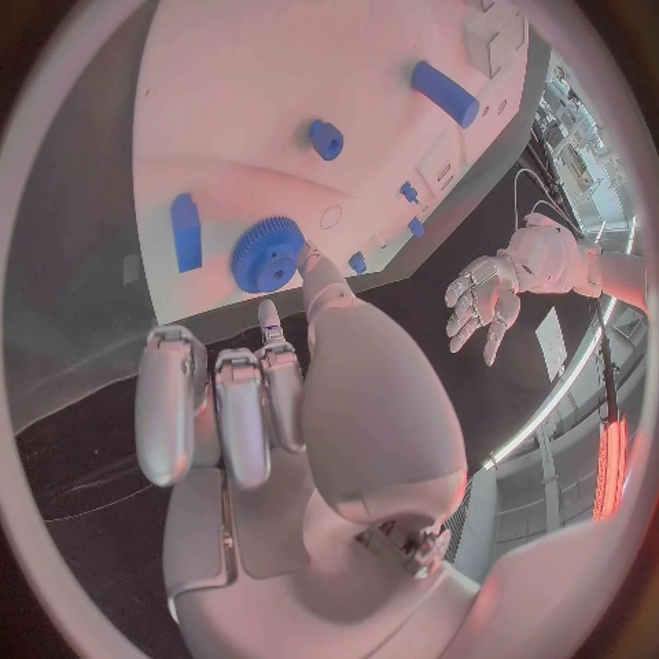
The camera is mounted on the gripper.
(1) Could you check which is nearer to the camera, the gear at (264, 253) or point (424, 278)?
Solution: The gear at (264, 253)
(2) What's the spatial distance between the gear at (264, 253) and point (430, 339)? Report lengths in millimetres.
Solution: 964 millimetres
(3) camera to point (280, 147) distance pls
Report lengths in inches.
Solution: 3.1 inches
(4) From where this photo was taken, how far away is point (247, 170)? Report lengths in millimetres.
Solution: 81 millimetres
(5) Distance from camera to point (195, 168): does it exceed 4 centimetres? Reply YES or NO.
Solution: YES
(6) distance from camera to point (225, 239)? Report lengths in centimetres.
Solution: 10.7 centimetres
